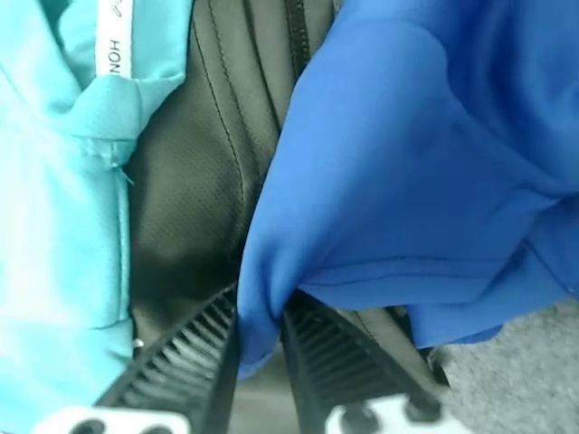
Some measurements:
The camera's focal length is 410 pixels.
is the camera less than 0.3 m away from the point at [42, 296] yes
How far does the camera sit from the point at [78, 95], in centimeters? ~11.2 cm
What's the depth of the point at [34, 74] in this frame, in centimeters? ~11.5 cm
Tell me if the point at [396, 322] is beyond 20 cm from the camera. no
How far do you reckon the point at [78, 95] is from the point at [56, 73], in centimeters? ~1.0 cm
